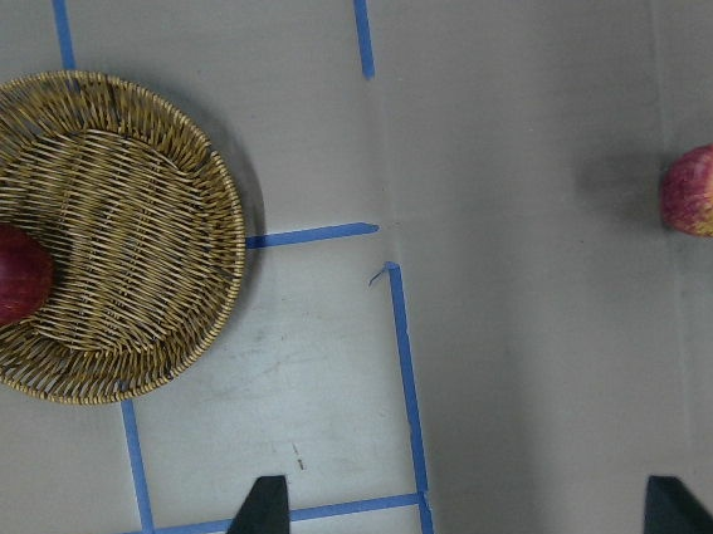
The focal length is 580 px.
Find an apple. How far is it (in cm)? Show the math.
Pixel: (711, 195)
Edges: (712, 143), (712, 236)
Apparent span = 236 - 143 = 93 px
Actual span ≈ 7.0 cm
Depth = focal length · actual span / apparent span = 580 · 7.0 / 93 = 43.7 cm
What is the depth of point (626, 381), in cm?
50.3
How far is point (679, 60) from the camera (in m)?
0.486
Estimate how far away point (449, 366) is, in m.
0.498
